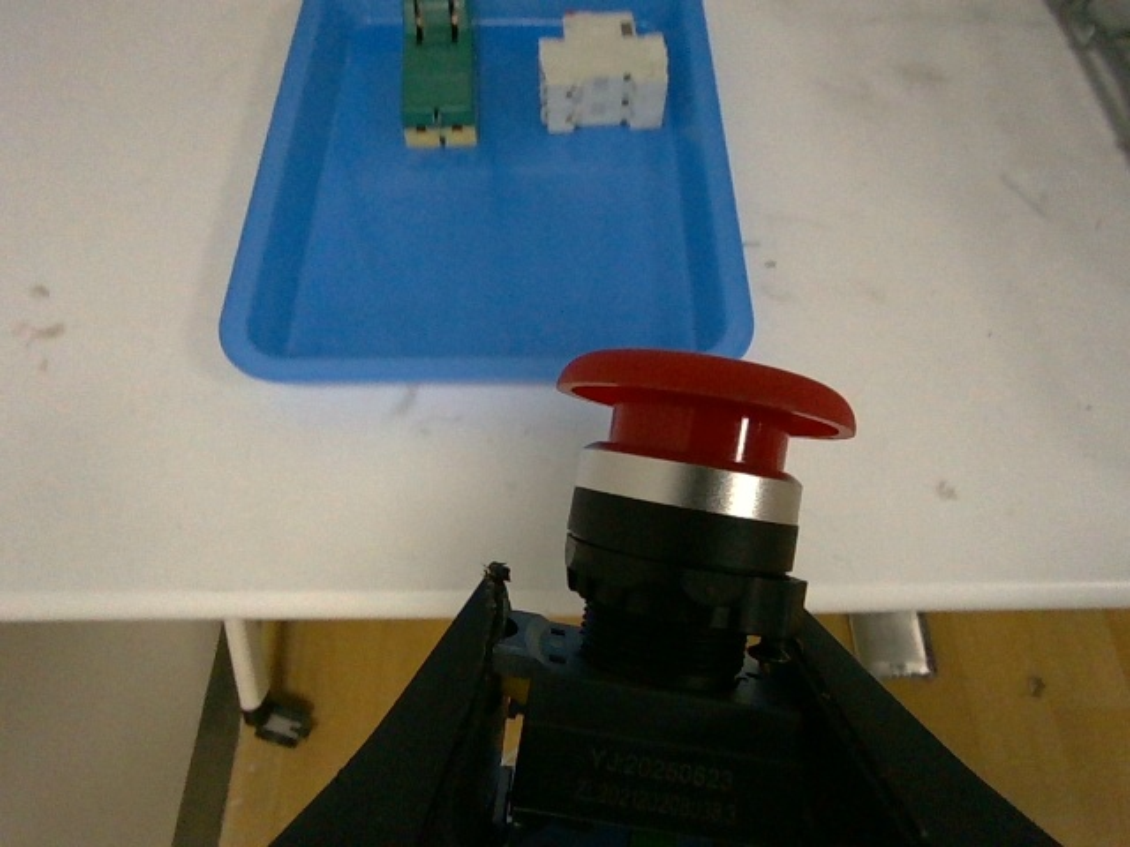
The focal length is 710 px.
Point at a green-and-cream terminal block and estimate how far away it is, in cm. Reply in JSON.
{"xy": [436, 82], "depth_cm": 40.2}
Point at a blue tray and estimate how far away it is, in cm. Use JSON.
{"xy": [514, 267], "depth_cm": 38.2}
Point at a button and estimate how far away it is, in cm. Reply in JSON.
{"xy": [703, 397], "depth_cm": 7.8}
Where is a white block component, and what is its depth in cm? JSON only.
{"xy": [601, 78], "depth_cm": 39.7}
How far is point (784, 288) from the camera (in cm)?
38.1
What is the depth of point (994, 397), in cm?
34.8
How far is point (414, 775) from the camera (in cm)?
6.4
